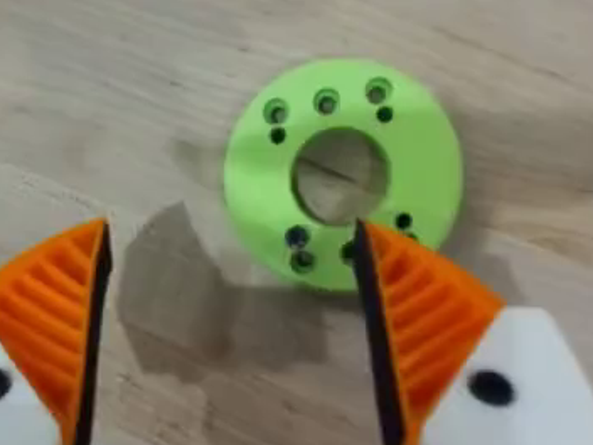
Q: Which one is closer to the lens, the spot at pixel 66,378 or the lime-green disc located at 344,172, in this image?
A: the spot at pixel 66,378
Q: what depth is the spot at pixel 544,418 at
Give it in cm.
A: about 13.1 cm
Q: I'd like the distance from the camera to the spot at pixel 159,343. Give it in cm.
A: about 26.0 cm
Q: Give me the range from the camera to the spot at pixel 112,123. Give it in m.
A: about 0.264 m
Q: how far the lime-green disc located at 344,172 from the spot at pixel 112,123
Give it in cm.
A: about 10.3 cm
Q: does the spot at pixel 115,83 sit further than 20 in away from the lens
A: no
